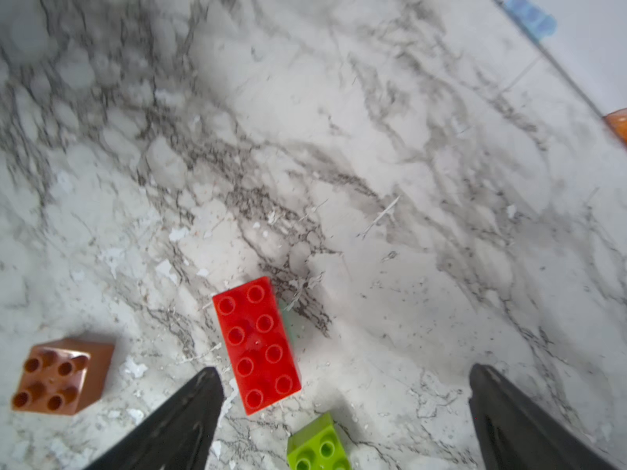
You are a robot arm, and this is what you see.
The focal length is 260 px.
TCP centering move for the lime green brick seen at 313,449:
Left: 2 cm and down: 9 cm.
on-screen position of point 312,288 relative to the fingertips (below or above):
Above.
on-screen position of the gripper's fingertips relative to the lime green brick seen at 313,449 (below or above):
Above.
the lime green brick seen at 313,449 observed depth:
16 cm.
